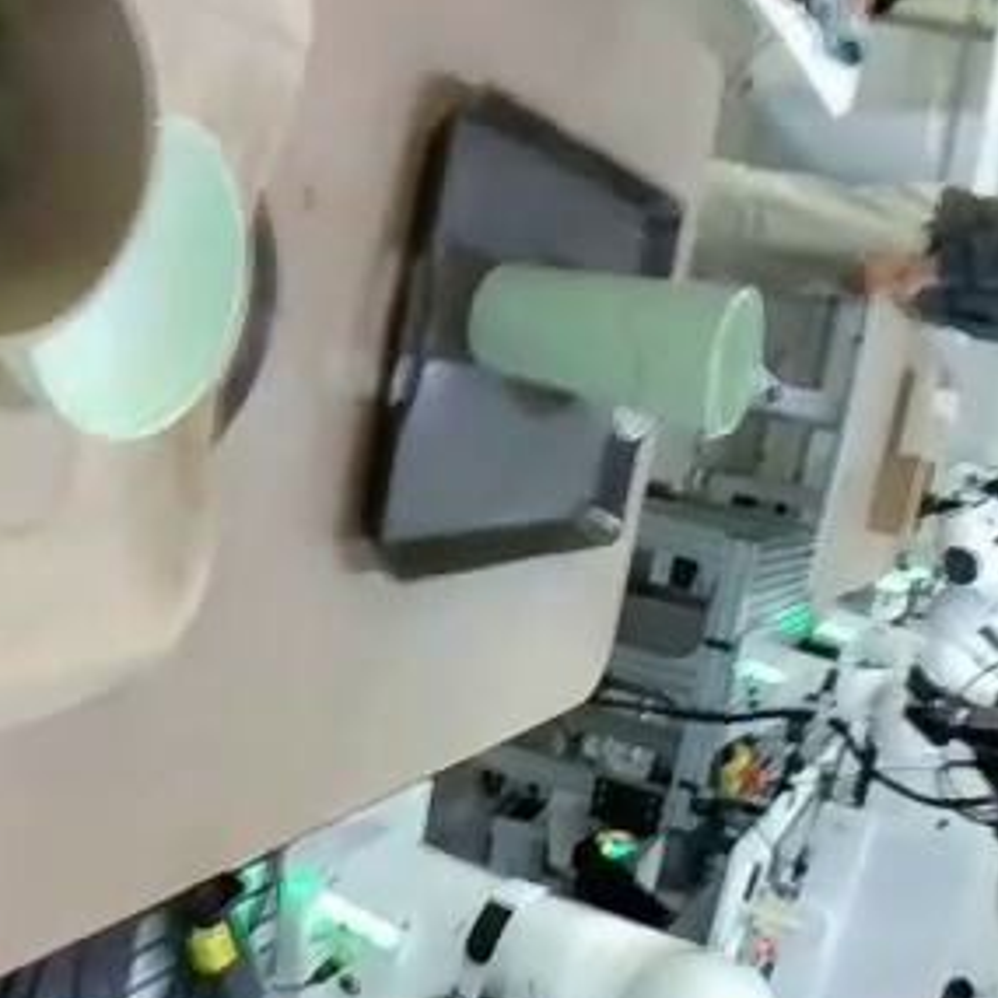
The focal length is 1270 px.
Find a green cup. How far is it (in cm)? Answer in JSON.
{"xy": [670, 351], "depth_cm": 68.5}
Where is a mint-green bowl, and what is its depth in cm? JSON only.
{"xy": [141, 351], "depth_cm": 44.3}
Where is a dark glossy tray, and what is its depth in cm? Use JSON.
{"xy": [499, 467], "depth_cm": 83.8}
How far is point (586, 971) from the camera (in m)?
1.011
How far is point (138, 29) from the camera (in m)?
0.235
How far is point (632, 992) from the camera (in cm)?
97.6
